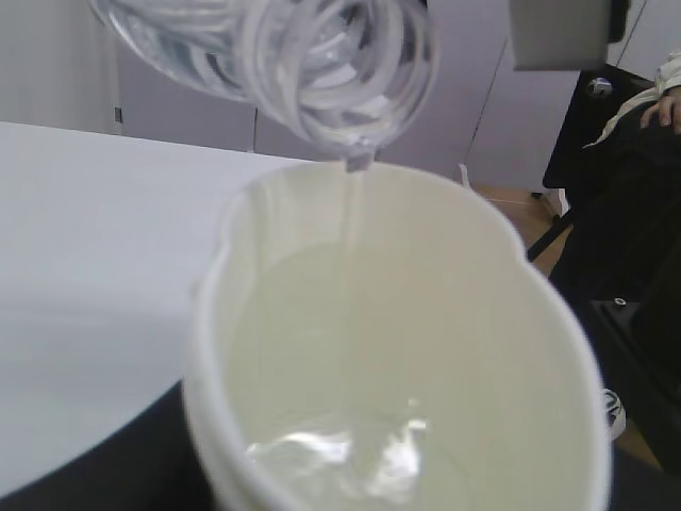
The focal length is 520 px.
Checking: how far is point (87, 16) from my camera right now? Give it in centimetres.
122.7 cm

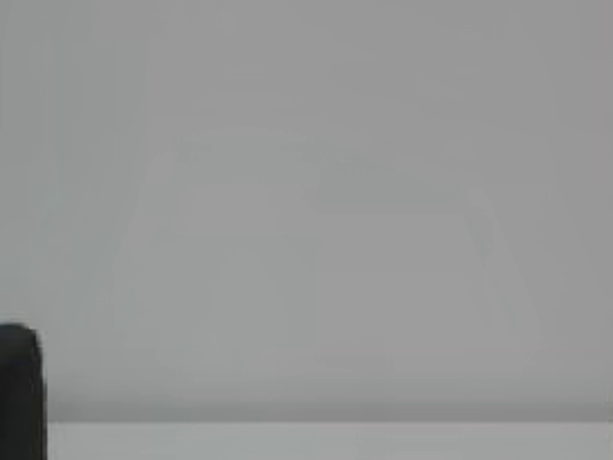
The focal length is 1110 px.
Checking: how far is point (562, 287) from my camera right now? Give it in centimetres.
70.8 cm

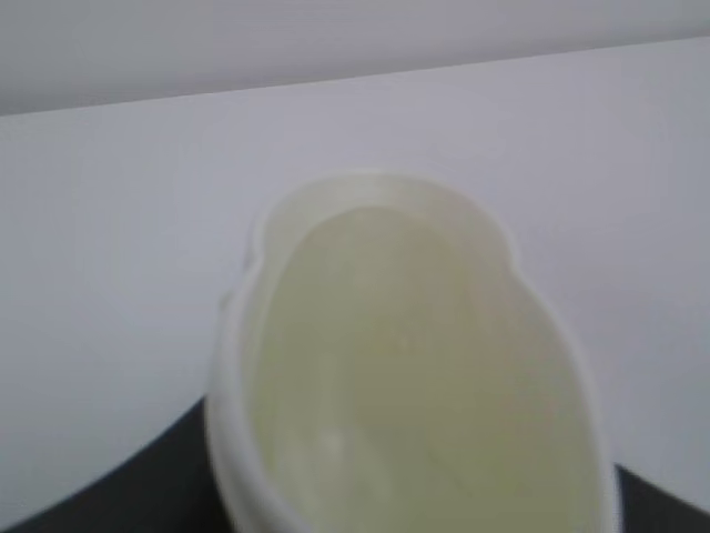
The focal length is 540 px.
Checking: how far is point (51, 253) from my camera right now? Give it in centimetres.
19.9 cm

